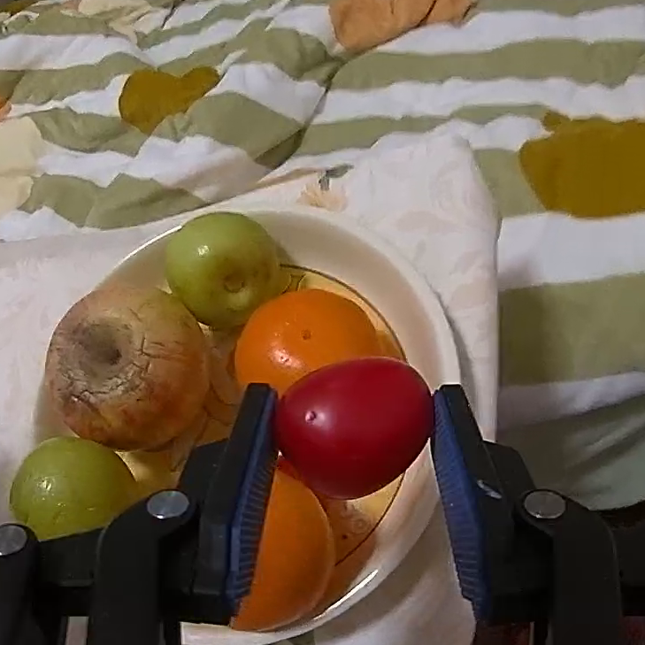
Prompt: the depth at the red tomato-like fruit at (351, 426)?
Response: 10.7 centimeters.

Prompt: What is the distance between the camera and the orange at (307, 330)?
Response: 19.7 centimeters.

Prompt: Is the red tomato-like fruit at (351, 426) more than 5 centimeters wide, edge to edge?
Response: Nope.

Prompt: How far would I have to move to get from the orange at (307, 330) to the striped flowered quilt at (135, 94) in a straight line?
Response: 61.8 centimeters.

